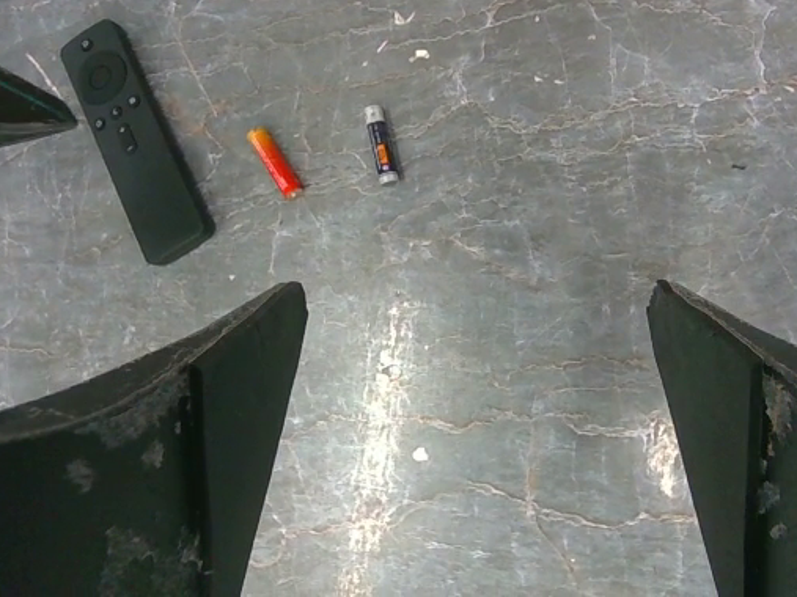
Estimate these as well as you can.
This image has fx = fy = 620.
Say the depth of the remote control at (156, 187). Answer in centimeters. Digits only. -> 33.0
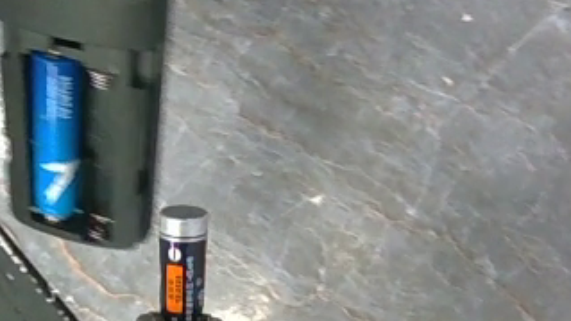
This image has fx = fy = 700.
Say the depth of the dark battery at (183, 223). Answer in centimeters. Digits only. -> 13.9
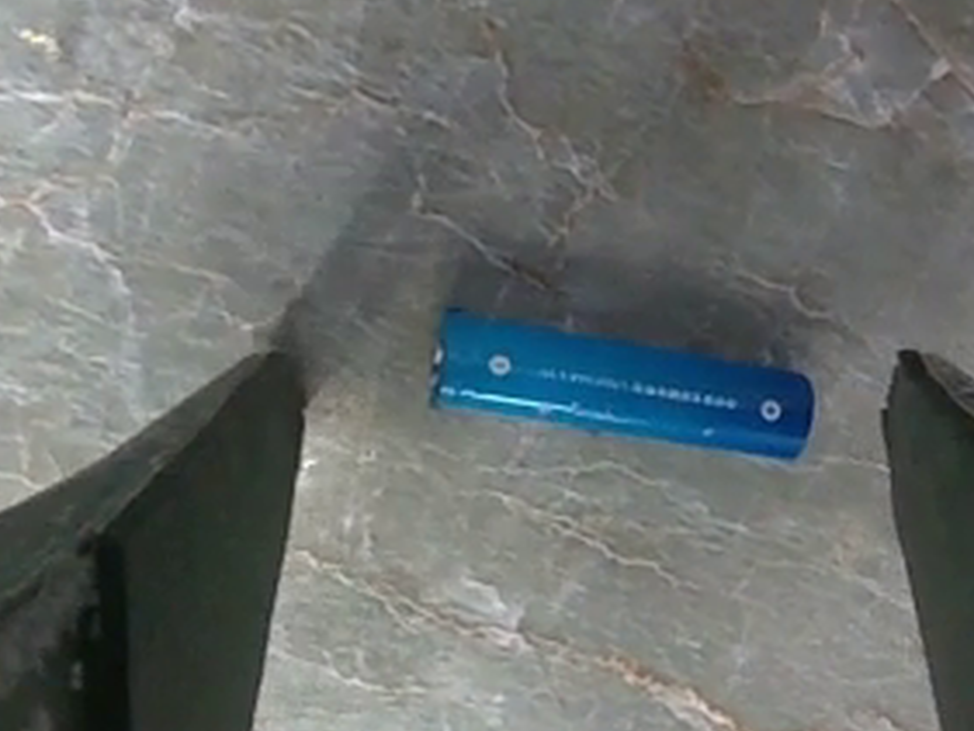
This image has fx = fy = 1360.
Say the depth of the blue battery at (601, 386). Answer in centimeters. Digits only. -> 14.9
